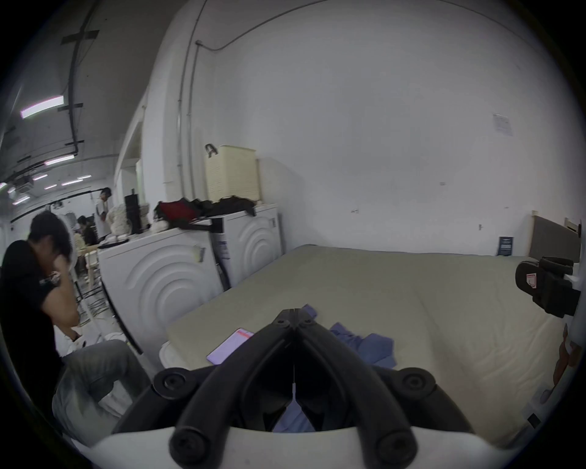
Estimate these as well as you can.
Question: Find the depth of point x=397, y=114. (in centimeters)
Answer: around 85.8 cm

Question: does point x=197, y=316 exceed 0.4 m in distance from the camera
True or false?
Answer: true

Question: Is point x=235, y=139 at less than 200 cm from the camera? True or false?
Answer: true

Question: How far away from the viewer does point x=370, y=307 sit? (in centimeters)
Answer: around 56.2 cm

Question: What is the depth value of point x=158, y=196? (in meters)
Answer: around 1.396 m

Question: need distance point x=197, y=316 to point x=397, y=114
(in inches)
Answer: around 64.0 in

